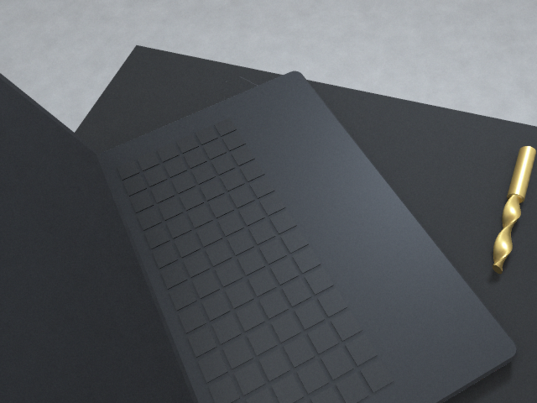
[INFO] deeper of the laptop near [224, 265] and the point at [320, 77]: point at [320, 77]
[INFO] the point at [266, 313] z-depth (cm): 34.2
[INFO] the point at [294, 221] depth value (cm): 37.9
[INFO] sensor-to-point at [486, 361] distance (cm): 31.4
